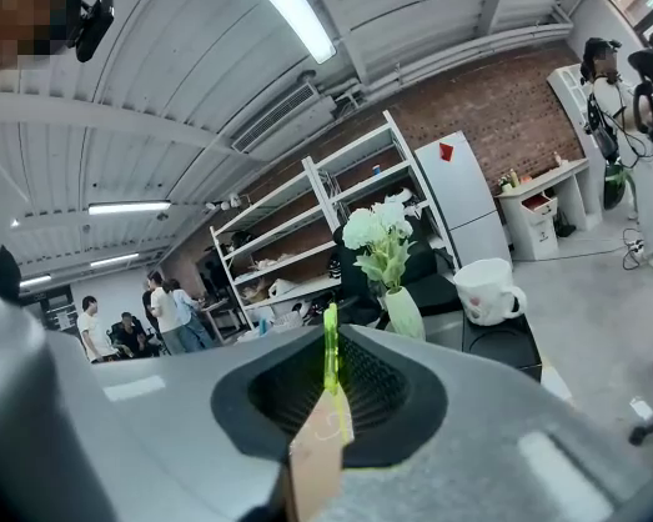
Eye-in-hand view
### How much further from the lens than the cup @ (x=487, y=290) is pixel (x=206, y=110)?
roughly 1.26m

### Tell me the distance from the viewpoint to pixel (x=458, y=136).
roughly 1.28m

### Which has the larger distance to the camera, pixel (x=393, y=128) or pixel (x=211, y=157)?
pixel (x=211, y=157)

